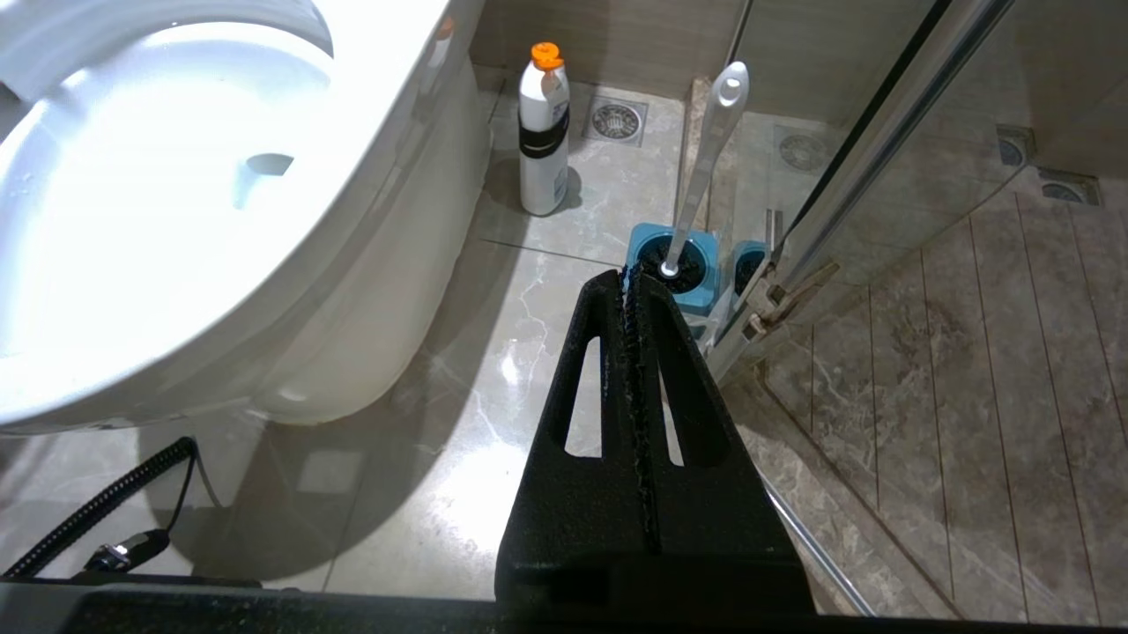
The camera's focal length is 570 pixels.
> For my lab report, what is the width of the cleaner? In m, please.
0.062
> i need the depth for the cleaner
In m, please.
0.664
